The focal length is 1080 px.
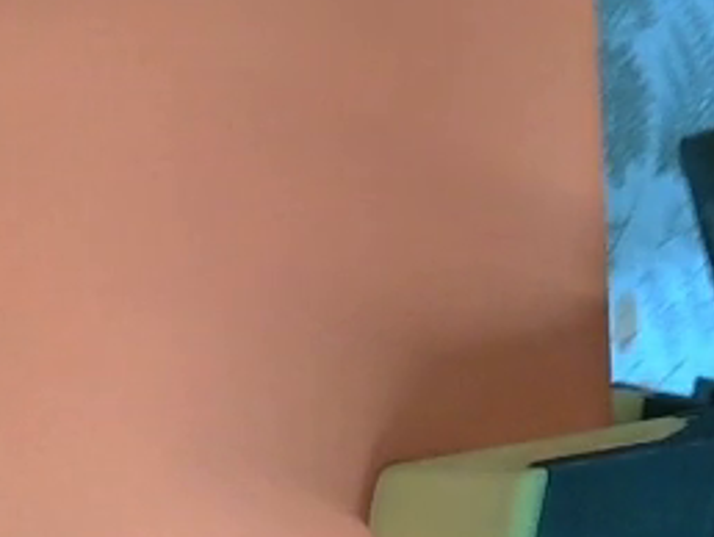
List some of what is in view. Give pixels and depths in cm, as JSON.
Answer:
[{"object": "sheet", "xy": [114, 278], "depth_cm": 19.7}]

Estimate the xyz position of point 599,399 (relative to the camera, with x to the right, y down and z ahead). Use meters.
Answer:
(0.053, 0.028, 0.239)

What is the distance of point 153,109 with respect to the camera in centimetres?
20.0

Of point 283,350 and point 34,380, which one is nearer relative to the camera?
point 34,380

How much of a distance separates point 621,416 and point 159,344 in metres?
0.105

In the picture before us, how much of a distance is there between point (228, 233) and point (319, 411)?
0.040 m

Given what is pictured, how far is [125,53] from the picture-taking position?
0.197m

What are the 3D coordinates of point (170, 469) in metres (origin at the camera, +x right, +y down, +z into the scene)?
(-0.035, 0.038, 0.204)

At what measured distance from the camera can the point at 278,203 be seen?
21.1 cm

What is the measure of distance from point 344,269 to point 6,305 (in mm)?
67

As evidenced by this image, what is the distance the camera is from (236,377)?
209mm

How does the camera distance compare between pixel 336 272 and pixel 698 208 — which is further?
pixel 698 208

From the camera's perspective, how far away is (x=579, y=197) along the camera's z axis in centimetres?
23.6

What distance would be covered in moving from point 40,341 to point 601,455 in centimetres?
10.4

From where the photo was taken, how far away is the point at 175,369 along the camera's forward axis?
204mm

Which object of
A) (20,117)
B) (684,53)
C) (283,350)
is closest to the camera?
(20,117)

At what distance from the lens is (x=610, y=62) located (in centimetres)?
39.1

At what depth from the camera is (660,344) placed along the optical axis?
16.37 inches
